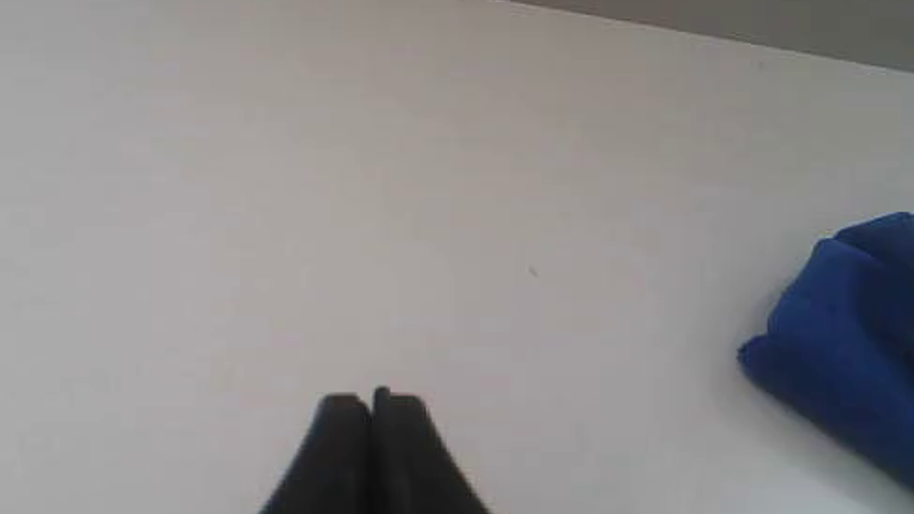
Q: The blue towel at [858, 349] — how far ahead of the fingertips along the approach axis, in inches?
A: 9.9
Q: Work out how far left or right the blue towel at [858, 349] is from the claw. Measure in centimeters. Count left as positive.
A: -21.3
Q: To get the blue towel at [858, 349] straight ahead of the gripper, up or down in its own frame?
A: down
